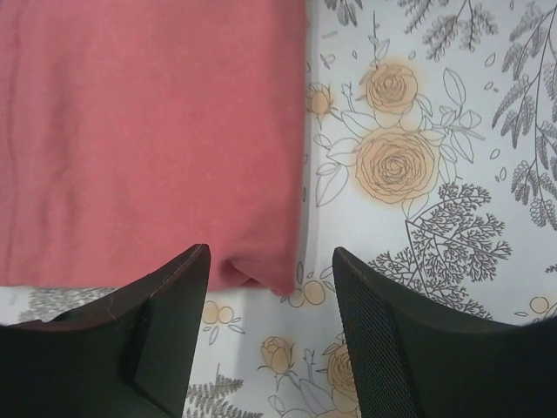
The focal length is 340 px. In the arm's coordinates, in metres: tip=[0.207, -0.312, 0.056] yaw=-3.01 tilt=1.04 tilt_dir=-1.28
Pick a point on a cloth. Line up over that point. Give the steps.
Cloth: at (151, 115)
Where the gripper would land: (282, 254)
Error right in the picture ≈ -0.077 m
Error up in the picture ≈ 0.080 m
Picture right, in the arm's axes = (cos(yaw), sin(yaw)) = (cos(-3.01), sin(-3.01)) = (-0.991, -0.131)
Picture up, in the arm's axes = (-sin(yaw), cos(yaw)) = (0.131, -0.991)
Move = error right × picture right + error up × picture up = -0.077 × (-0.991, -0.131) + 0.080 × (0.131, -0.991) = (0.087, -0.069) m
Goal = tip + move = (0.207, -0.312) + (0.087, -0.069) = (0.294, -0.381) m
Length of the move = √(0.087² + (-0.069)²) = 0.111 m
Already lined up (within 0.02 m)? 0.111 ≥ 0.02, so no
